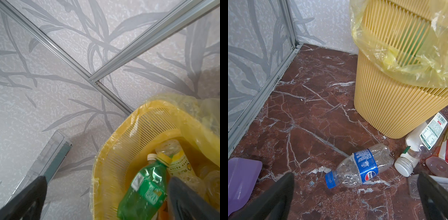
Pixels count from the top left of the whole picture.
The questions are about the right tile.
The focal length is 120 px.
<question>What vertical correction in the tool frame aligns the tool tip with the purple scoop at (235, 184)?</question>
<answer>15.3 centimeters down</answer>
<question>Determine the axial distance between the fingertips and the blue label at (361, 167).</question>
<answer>approximately 12.7 centimeters</answer>
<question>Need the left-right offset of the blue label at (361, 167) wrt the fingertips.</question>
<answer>1.5 centimeters to the right</answer>
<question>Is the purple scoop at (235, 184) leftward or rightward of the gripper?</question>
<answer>left</answer>
